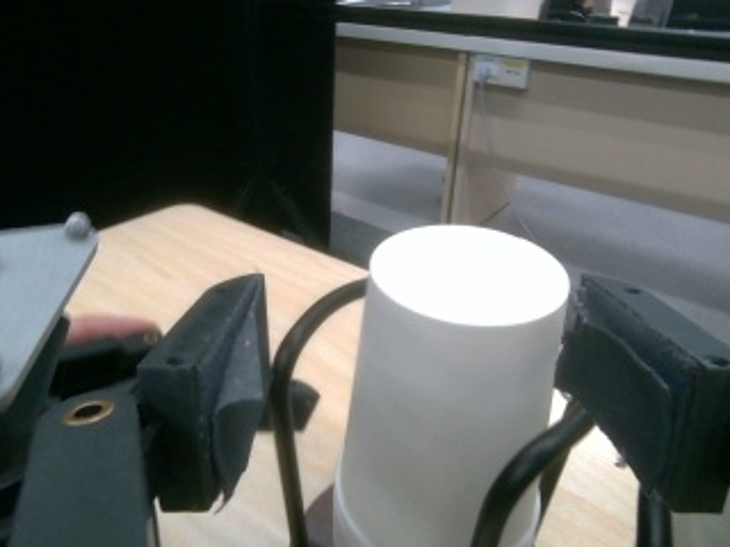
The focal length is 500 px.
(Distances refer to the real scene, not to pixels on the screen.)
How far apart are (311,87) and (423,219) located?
2.593 feet

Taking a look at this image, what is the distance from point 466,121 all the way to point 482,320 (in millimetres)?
1593

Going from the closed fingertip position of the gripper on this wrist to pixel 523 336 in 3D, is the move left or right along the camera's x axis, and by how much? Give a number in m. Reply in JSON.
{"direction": "right", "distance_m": 0.020}

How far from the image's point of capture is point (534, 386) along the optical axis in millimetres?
101

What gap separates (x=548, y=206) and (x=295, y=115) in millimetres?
1156

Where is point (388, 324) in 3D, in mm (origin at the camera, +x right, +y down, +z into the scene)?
(6, 13, 122)

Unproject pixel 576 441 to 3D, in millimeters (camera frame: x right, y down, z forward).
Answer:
(41, 32, 95)

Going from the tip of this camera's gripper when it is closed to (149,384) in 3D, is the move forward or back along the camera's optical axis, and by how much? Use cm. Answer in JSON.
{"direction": "back", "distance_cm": 4.5}

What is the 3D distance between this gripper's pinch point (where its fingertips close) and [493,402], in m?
0.032

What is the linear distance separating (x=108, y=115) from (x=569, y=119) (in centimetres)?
124.6

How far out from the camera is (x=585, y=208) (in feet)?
6.533

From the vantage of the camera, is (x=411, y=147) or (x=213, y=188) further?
(x=411, y=147)

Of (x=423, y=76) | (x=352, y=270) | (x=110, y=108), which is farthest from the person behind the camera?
(x=423, y=76)

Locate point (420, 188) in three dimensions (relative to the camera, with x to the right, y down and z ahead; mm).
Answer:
(250, -382, 2212)

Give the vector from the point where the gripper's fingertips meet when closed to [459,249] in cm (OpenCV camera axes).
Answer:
(1.4, -1.3, 1.7)

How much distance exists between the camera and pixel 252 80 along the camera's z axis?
128.2 cm

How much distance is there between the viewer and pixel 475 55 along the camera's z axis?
58.84 inches

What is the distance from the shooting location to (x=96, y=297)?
0.388 meters

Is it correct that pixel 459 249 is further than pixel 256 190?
No

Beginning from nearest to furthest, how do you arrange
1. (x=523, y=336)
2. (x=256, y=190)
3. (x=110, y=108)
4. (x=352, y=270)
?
(x=523, y=336)
(x=352, y=270)
(x=110, y=108)
(x=256, y=190)

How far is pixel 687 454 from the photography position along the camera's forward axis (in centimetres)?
6.9

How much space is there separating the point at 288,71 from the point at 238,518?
123.9cm

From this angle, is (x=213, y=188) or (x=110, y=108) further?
(x=213, y=188)

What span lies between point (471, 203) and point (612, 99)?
60.3cm

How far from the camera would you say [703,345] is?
7.0 centimetres

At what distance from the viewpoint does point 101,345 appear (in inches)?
6.49

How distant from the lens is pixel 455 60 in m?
1.544
